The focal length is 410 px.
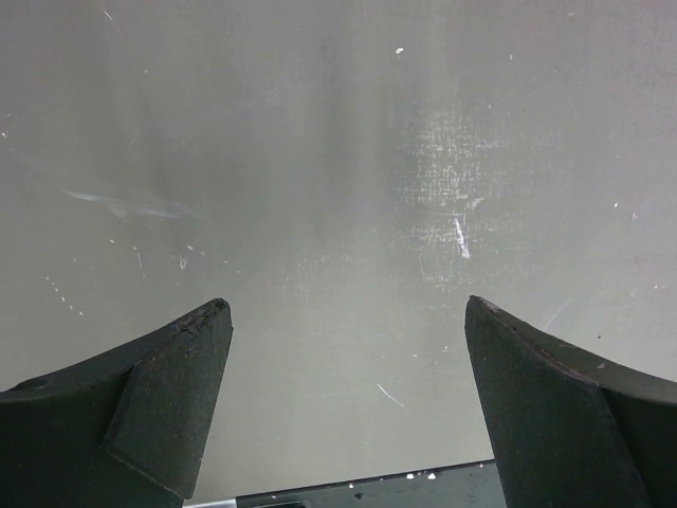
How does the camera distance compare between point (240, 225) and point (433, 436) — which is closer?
point (240, 225)

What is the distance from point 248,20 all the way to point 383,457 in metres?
0.292

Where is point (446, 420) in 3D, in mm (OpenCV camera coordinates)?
(74, 120, 297)

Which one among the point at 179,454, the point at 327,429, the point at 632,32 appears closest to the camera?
the point at 179,454

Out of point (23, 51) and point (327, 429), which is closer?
point (23, 51)

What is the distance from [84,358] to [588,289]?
0.328 metres

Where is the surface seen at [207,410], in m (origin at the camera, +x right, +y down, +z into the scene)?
(-0.041, 0.047, 0.125)

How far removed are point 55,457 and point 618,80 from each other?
301 millimetres

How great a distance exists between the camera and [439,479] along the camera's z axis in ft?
1.021

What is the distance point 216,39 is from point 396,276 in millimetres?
164

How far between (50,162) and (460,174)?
0.224m

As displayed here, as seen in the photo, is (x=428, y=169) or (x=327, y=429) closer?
(x=428, y=169)

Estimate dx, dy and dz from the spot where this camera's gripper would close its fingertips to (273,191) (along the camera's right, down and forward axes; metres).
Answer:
(-0.041, -0.055, 0.083)

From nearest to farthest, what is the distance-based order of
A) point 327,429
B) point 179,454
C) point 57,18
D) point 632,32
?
point 179,454
point 57,18
point 632,32
point 327,429

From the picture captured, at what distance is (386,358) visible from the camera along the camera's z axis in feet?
0.902

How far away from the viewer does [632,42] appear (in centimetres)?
23.3

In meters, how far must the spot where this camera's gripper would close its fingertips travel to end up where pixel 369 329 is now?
0.122

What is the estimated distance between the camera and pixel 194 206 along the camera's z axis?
0.229 meters

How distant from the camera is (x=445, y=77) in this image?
0.741 ft

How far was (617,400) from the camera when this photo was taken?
6.4 cm

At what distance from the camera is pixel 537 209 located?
0.257 m

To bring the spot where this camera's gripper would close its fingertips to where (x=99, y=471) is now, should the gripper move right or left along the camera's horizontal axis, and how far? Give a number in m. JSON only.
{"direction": "left", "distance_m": 0.044}

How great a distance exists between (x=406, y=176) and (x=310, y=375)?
0.141 m

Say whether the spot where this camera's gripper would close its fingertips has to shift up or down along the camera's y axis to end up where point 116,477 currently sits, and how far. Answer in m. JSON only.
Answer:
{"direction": "down", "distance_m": 0.023}

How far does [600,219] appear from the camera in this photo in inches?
10.42

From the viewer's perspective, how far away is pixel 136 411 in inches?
3.29

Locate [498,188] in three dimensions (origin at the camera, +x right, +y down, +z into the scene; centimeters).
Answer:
(9.4, -4.0, 24.9)
